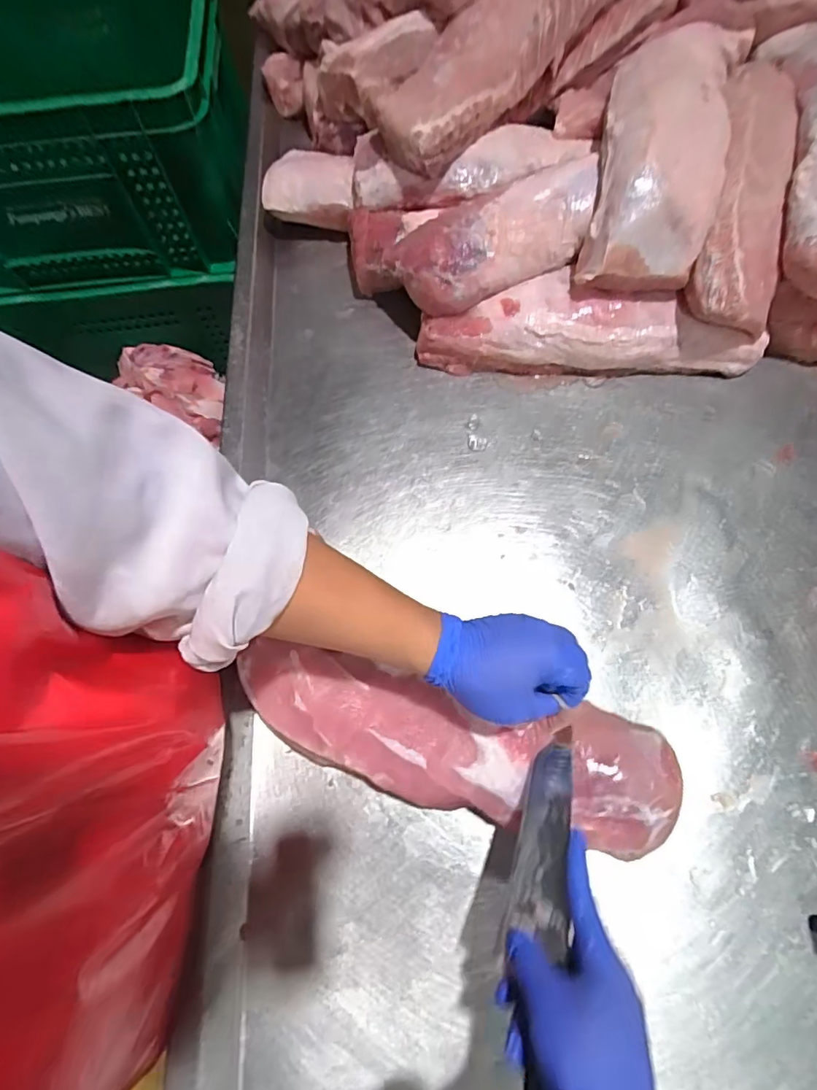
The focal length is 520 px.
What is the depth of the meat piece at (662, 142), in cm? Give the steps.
Opposite edges: (690, 23), (637, 291)
True span ≈ 31.7 cm
Span in the image = √((690 - 637)² + (291 - 23)²) = 273 px
Depth = focal length · true span / span in the image = 520 · 31.7 / 273 = 60.4 cm
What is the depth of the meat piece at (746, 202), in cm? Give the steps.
Opposite edges: (773, 65), (720, 326)
True span ≈ 31.0 cm
Span in the image = √((773 - 720)² + (326 - 65)²) = 266 px
Depth = focal length · true span / span in the image = 520 · 31.0 / 266 = 60.6 cm
